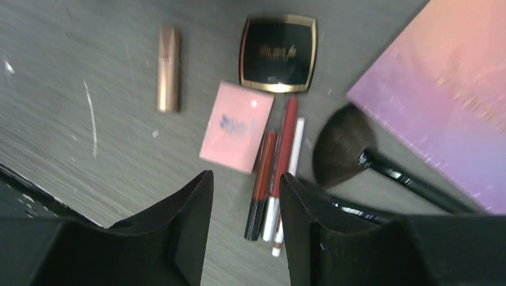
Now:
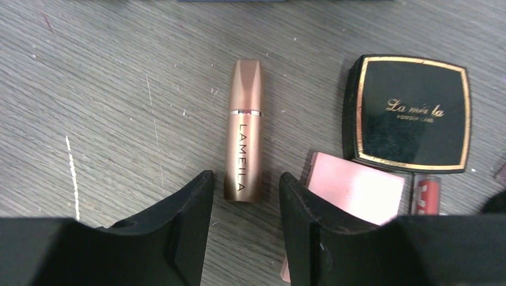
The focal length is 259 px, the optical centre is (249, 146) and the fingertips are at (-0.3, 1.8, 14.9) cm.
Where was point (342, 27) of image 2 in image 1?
out of view
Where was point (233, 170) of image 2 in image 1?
[159, 95]
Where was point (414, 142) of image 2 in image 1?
[277, 71]
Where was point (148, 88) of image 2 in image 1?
[127, 48]
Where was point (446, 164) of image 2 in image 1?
[297, 84]
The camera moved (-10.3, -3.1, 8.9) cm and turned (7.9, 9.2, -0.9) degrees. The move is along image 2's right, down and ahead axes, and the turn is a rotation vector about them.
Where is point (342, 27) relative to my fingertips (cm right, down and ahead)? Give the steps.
In image 1: out of view, so can't triangulate
Estimated depth: about 16.9 cm
Right of the camera = (x - centre x) * depth / focal length = (342 - 249) * 16.9 / 259 = 6.1 cm
Down from the camera = (y - centre y) * depth / focal length = (27 - 146) * 16.9 / 259 = -7.8 cm
Offset = (right, down, depth) - fingertips = (6.1, -7.8, 16.9) - (-0.3, 1.8, 14.9) = (6.4, -9.6, 2.0) cm
Is that point where the fingertips would close? no
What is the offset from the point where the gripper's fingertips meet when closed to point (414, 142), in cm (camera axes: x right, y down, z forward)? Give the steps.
In image 1: (277, 71)
Lens distortion: small
With the camera's turn undone = (277, 71) rotated by (-7.9, -9.2, 0.9) degrees = (236, 109)
Shift in x = 236 - 414 = -178 px
Pixels from centre = 236 - 249 = -13 px
Depth = (focal length * move right - pixels from centre * move ahead) / shift = (259 * (-10.3) - (-13) * 8.9) / (-178) = (-2667.7 - (-115.7)) / (-178) = -2552 / (-178) = 14.3 cm
Right of the camera = (x - centre x) * depth / focal length = (414 - 249) * 14.3 / 259 = 9.1 cm
Down from the camera = (y - centre y) * depth / focal length = (142 - 146) * 14.3 / 259 = -0.2 cm
Offset = (right, down, depth) - fingertips = (9.1, -0.2, 14.3) - (-0.3, 1.8, 14.9) = (9.4, -2.0, -0.6) cm
Is that point where the fingertips would close? no
